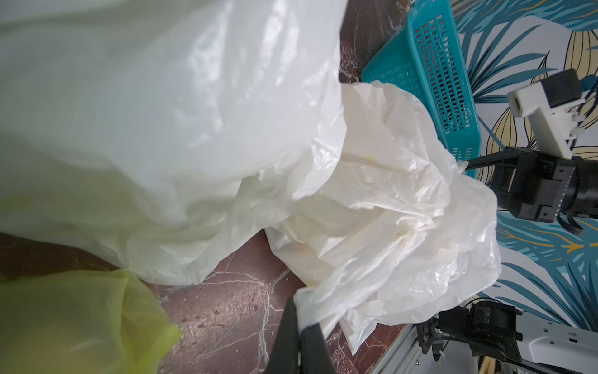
The real-world distance between the surface at x=204, y=347 and the lime-green bag at x=73, y=323 is approximately 119 millimeters.
The direct distance between the surface at x=387, y=78 and the surface at x=183, y=303 works out to 383 millimeters.
For the lime-green bag at x=73, y=323 versus the surface at x=450, y=92, closer to the camera is the lime-green bag at x=73, y=323.
From the lens, the surface at x=183, y=303 is about 180 millimeters away.
Relative to the camera, the surface at x=204, y=347 sits at a depth of 188 millimeters.
Relative to the camera, the surface at x=529, y=336 sits at a depth of 369 millimeters.
From the lens, the surface at x=387, y=78 is about 333 millimeters away.
